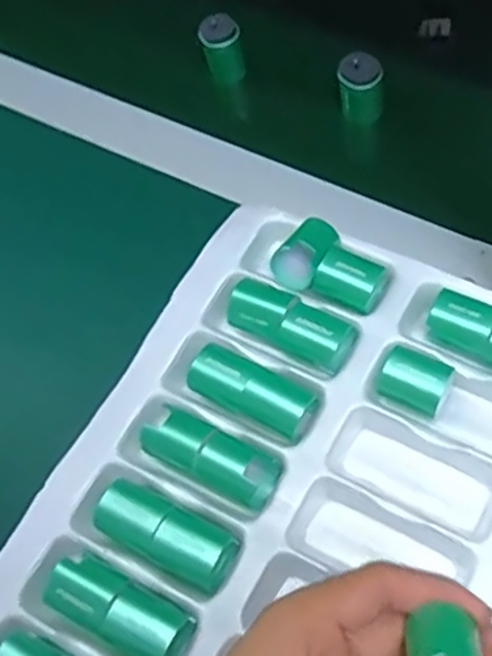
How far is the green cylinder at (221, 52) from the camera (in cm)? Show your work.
Edges: (212, 14), (235, 83)
Actual span ≈ 5.4 cm
Span in the image = √((235 − 212)² + (83 − 14)²) = 73 px
Focal length ≈ 750 px
Depth = focal length × actual span ÷ span in the image = 750 × 5.4 ÷ 73 = 55.5 cm
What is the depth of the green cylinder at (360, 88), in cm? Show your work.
Edges: (361, 51), (358, 125)
Actual span ≈ 5.2 cm
Span in the image = √((361 − 358)² + (125 − 51)²) = 74 px
Depth = focal length × actual span ÷ span in the image = 750 × 5.2 ÷ 74 = 52.7 cm
